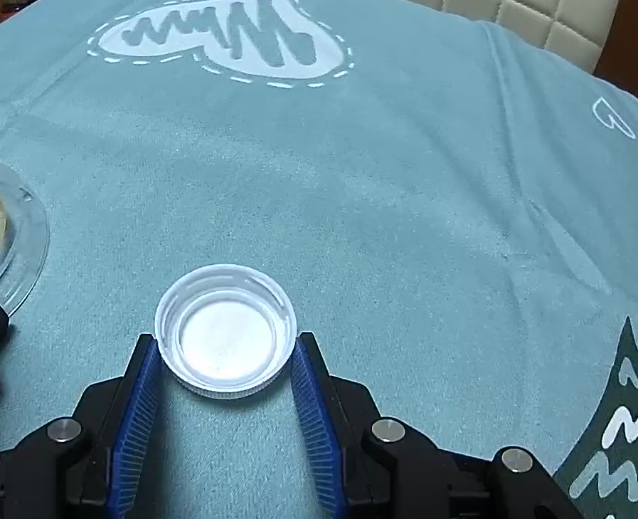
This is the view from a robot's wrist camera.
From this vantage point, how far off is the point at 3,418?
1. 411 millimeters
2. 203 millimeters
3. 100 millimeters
3

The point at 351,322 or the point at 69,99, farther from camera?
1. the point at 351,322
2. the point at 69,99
2

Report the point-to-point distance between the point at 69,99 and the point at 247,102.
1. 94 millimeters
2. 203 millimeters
1

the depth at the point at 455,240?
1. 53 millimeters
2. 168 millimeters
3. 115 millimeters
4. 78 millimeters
2

